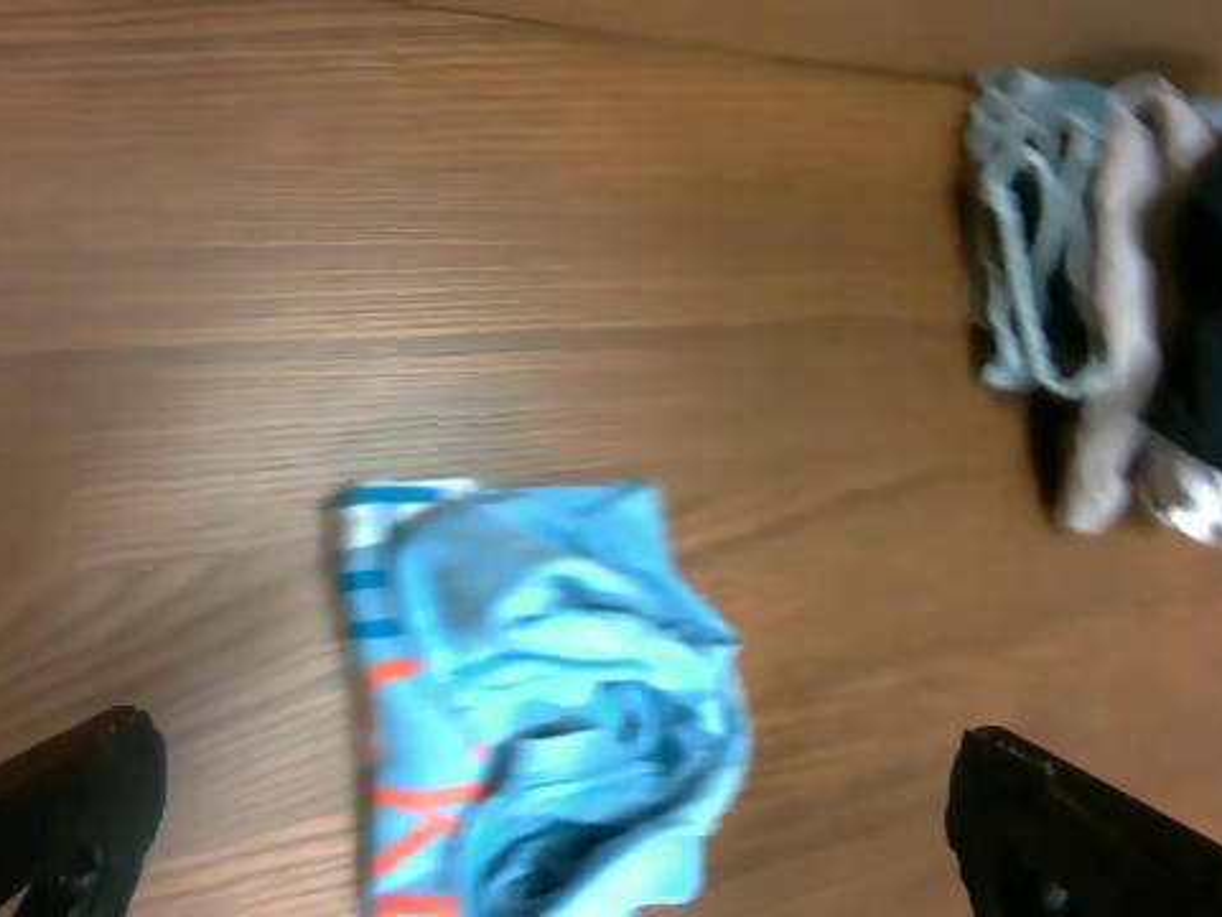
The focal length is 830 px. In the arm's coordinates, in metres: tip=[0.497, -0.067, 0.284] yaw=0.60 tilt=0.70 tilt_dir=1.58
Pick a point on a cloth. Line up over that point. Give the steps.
Cloth: at (546, 653)
Spot straight below the gripper: (272, 600)
Offset right in the image: about 0.098 m
Offset up in the image: about -0.018 m
Image right, in the arm's axes = (cos(yaw), sin(yaw)) = (cos(0.60), sin(0.60)) = (0.825, 0.565)
Image up, in the arm's axes = (-sin(yaw), cos(yaw)) = (-0.565, 0.825)
Move = offset right * image right + offset up * image up = 0.098 * (0.825, 0.565) + (-0.018) * (-0.565, 0.825) = (0.091, 0.041) m
New position = tip + move = (0.497, -0.067) + (0.091, 0.041) = (0.588, -0.026) m
Length of the move = sqrt(0.091^2 + 0.041^2) = 0.100 m
Lined up before moving (within 0.02 m)? 0.100 >= 0.02, so no
